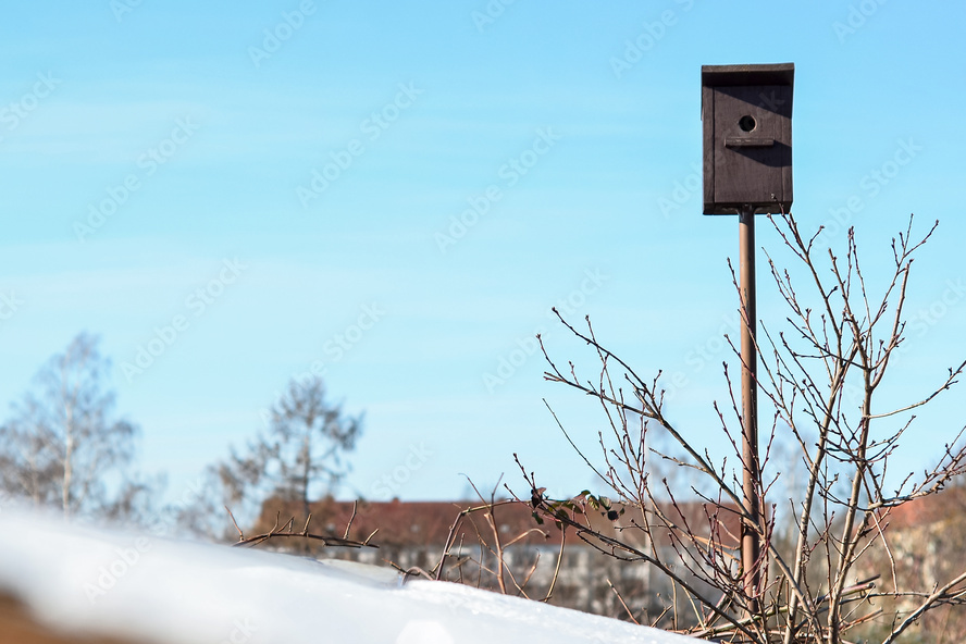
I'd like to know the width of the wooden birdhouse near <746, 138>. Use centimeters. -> 19.1
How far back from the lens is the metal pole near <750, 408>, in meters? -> 2.869
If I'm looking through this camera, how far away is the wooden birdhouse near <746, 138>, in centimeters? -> 316.2
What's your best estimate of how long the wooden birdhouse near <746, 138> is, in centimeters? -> 30.3
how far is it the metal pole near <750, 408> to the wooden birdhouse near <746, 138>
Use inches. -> 25.2
